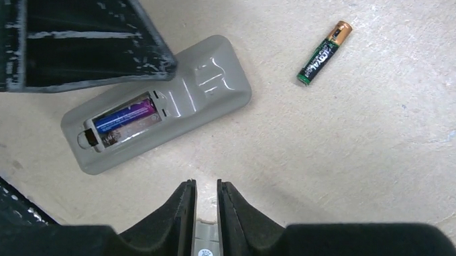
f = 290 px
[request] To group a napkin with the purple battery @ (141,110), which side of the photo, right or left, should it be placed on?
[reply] left
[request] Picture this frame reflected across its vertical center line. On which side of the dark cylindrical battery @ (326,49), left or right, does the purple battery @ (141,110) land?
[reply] right
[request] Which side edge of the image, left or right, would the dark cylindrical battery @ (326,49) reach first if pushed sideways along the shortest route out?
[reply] right
